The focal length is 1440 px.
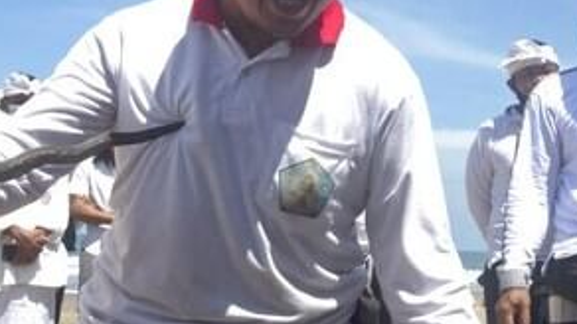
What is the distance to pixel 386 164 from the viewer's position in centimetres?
311

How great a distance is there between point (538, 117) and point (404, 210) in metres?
2.86

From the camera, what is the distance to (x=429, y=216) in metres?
3.14

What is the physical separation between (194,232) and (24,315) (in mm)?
6299

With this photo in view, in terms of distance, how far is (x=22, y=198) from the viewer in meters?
3.03

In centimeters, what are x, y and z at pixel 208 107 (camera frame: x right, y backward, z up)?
(-17, -303, 11)

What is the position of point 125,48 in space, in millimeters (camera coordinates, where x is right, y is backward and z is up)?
(-353, -3113, 246)

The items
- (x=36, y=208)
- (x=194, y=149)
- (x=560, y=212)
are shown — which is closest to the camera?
(x=194, y=149)

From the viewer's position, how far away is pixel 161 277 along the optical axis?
3026 millimetres

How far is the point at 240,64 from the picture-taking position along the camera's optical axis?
3076mm

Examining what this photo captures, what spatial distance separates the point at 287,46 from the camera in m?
3.10

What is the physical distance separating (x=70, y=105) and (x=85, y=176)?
22.3 ft

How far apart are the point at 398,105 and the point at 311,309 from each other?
48cm

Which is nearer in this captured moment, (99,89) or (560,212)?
(99,89)

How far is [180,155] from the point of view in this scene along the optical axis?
301 centimetres

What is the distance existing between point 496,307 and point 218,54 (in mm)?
2706

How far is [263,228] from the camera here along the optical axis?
3.02 meters

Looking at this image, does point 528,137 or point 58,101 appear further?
point 528,137

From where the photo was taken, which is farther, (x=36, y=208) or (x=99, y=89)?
(x=36, y=208)

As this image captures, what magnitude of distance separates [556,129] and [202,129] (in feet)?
10.1

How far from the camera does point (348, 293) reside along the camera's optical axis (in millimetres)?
3200

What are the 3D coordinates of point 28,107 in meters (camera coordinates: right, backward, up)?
(-0.57, -3.13, 0.12)

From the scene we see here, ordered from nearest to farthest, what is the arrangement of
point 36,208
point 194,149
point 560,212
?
point 194,149 → point 560,212 → point 36,208
